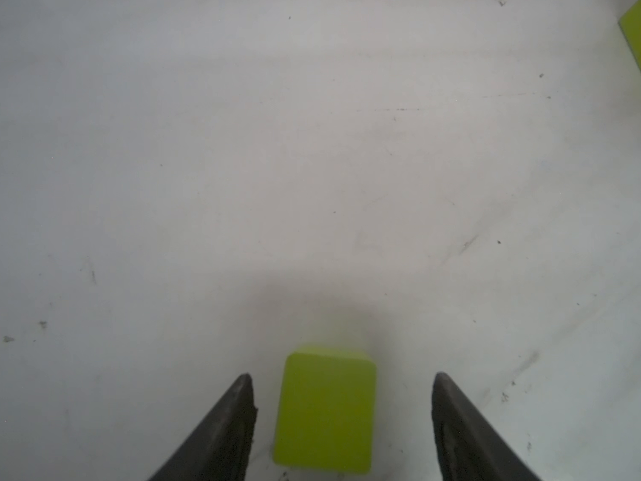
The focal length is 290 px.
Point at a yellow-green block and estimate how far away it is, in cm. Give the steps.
Location: (323, 436)
Endpoints: (280, 403), (373, 414)
Size in the image = √((373 - 280)² + (414 - 403)²) = 94 px
True size ≈ 2.9 cm
Distance from the camera = focal length · true size / size in the image = 290 · 2.9 / 94 = 8.9 cm
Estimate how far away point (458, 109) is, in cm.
15.6
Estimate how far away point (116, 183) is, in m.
0.138
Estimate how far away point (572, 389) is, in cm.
12.1
